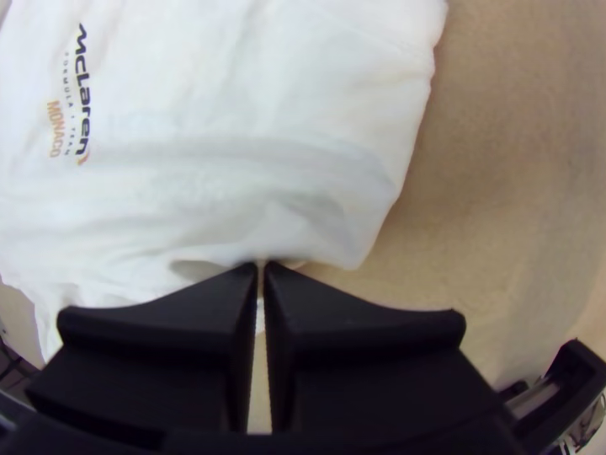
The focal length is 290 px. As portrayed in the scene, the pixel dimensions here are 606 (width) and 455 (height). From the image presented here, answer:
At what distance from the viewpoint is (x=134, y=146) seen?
115mm

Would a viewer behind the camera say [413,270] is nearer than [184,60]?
No

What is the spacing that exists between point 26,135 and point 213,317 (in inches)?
7.29

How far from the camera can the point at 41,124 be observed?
0.367 ft

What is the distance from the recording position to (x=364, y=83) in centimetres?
9.8

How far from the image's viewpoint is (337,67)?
97 millimetres

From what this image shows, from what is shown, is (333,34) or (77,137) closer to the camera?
(333,34)

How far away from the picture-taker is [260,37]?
94 millimetres

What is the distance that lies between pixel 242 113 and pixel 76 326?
0.317 feet

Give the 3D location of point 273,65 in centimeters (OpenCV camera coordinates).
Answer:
(-1.0, -6.2, 9.9)

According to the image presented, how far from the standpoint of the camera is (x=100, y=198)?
124mm

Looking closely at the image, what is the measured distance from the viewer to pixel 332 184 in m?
0.113

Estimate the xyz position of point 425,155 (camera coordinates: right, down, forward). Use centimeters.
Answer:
(5.3, -2.9, 11.3)

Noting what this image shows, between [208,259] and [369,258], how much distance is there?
0.073 m

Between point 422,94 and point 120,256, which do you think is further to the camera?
point 120,256

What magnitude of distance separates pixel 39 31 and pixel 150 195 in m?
0.139

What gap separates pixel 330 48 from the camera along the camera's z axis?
0.311 feet

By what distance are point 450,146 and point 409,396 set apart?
107 mm

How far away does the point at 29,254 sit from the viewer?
0.148 m

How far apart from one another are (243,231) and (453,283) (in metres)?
0.109

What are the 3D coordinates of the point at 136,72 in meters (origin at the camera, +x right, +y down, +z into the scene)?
(-0.075, -0.070, 0.102)
